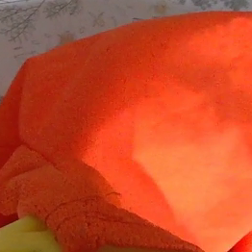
Operator: Could you check if the spot at column 94, row 29 is closer to the camera than 60 cm?
a. No b. Yes
Robot: b
Operator: Could you check if the spot at column 146, row 190 is closer to the camera than 34 cm?
a. Yes b. No
Robot: a
Operator: Could you check if the spot at column 55, row 241 is closer to the camera than 3 cm?
a. No b. Yes
Robot: a
